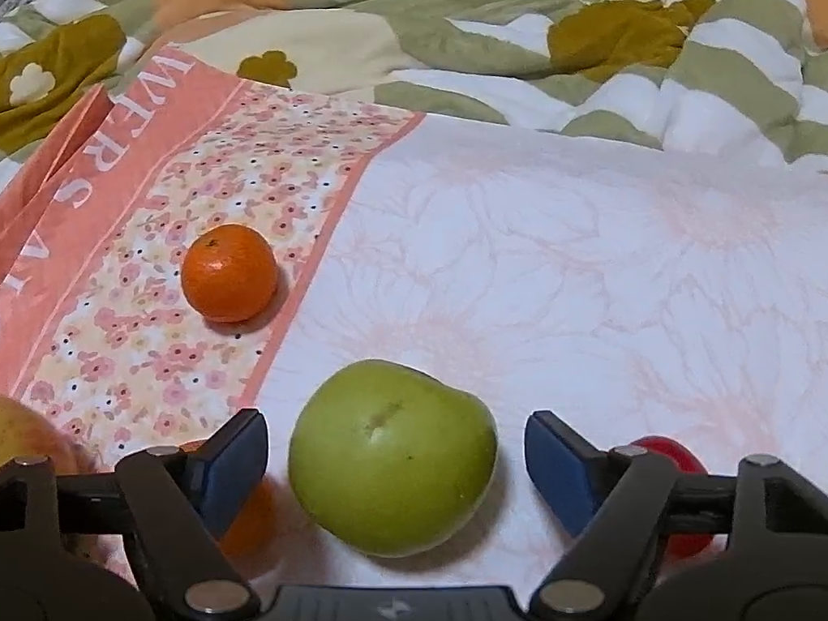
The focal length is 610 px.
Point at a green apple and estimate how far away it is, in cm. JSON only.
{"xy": [390, 451], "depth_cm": 11.6}
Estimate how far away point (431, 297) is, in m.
0.211
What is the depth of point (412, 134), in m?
0.290
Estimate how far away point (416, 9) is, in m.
0.656
